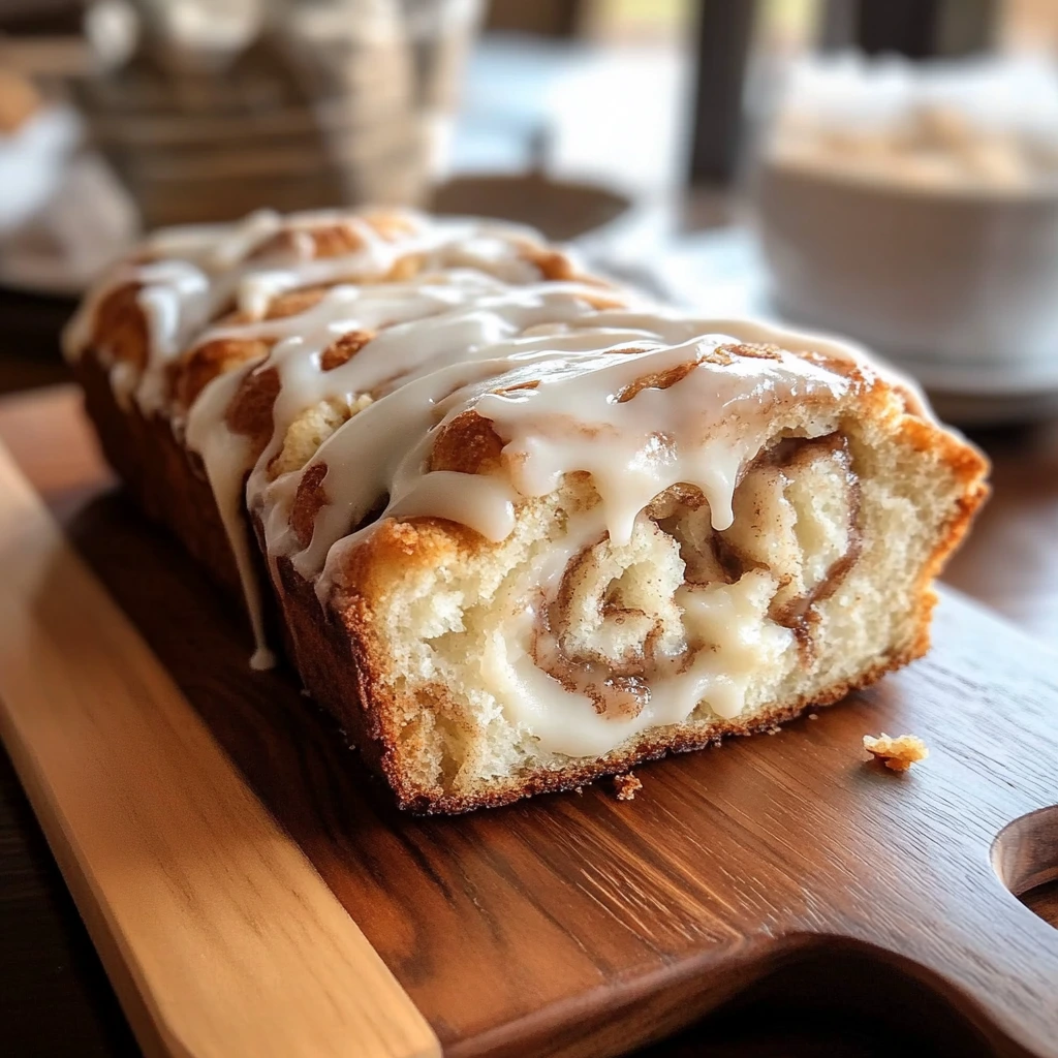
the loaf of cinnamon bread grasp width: 0.104 metres
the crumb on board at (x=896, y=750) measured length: 0.012 metres
